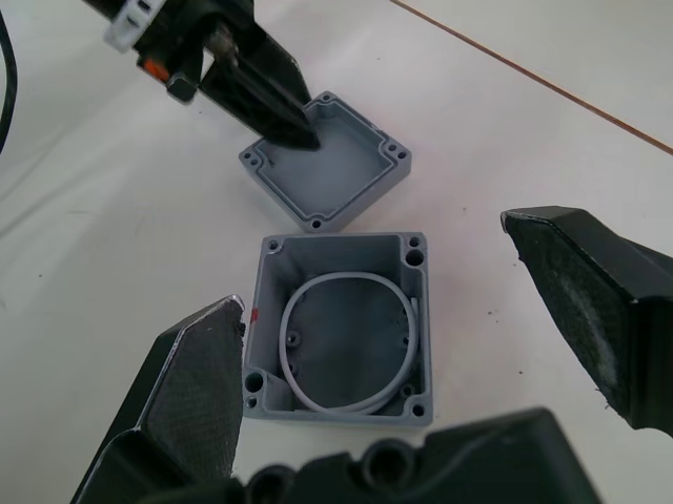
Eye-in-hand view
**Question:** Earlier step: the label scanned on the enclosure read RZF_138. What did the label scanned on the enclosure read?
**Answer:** RZF_138

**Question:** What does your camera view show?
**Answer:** A grey open box with a pale looped cord inside sits on a white surface between black gripper fingers, with a matching shallow grey part behind it and another dark gripper reaching in from the upper left.

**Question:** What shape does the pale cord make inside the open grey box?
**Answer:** A round loop

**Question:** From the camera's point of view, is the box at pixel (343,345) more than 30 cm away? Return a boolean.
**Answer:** false

